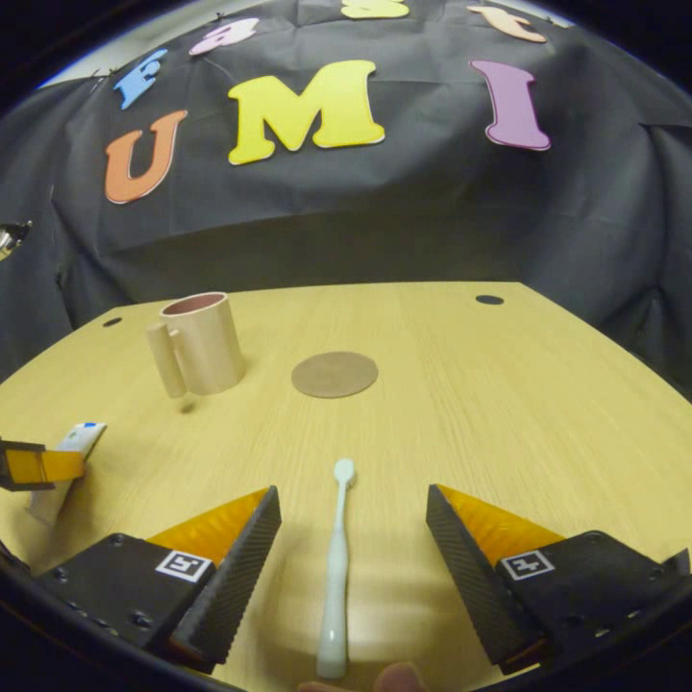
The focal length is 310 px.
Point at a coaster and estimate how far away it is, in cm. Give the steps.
Location: (335, 375)
Opposite edges: (291, 374), (378, 374)
Apparent size = 378 - 291 = 87 px
Real size ≈ 8.9 cm
Depth = focal length · real size / apparent size = 310 · 8.9 / 87 = 31.7 cm
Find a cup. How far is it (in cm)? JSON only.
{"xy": [201, 343], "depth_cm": 26.5}
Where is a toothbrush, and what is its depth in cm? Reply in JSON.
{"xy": [335, 567], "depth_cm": 12.2}
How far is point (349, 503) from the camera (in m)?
0.17
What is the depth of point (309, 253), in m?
0.61
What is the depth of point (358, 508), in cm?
16.7
